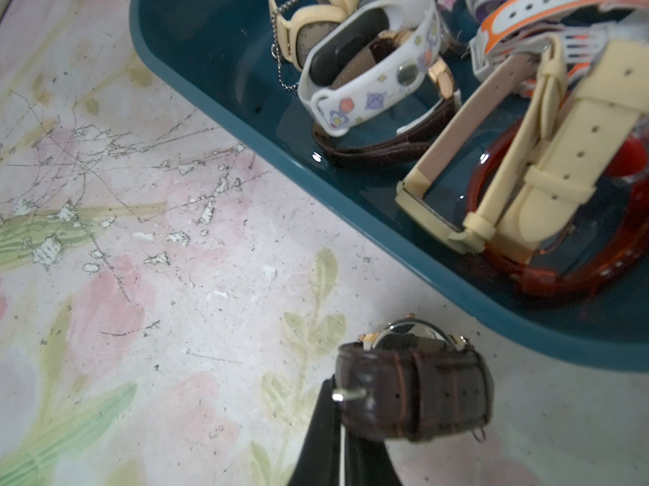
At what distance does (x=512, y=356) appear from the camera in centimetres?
11.7

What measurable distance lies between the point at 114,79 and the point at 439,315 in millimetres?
290

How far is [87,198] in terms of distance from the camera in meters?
0.213

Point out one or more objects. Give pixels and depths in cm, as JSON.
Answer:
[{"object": "brown leather watch", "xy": [412, 395], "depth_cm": 6.6}]

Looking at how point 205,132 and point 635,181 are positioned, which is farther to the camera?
point 205,132

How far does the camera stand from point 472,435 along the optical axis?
0.383 ft

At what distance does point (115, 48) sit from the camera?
233 mm

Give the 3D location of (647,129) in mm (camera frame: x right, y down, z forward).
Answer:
(106, -34, 83)

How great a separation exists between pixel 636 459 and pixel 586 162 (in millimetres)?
110

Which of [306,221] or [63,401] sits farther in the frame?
[63,401]

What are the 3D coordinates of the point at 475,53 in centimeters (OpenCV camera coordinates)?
(7.0, -8.2, 12.1)

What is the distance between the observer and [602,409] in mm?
105

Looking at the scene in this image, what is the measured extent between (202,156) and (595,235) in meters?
0.217

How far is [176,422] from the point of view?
161mm

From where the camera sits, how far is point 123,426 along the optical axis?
170mm

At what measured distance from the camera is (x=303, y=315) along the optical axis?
14.8 centimetres

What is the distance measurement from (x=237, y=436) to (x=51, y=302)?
0.550 ft

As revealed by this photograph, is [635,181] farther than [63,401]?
No
